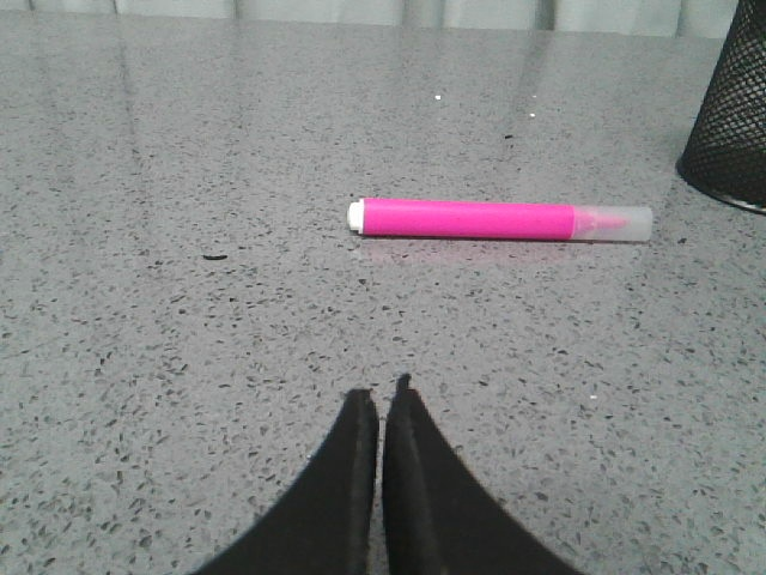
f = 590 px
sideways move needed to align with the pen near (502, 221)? That's 5.3 cm right.
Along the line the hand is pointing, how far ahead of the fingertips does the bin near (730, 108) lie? 20.8 cm forward.
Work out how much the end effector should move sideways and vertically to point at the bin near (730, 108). It needs 17.8 cm right and 4.0 cm up.
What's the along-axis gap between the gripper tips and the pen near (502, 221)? 14.5 cm more.
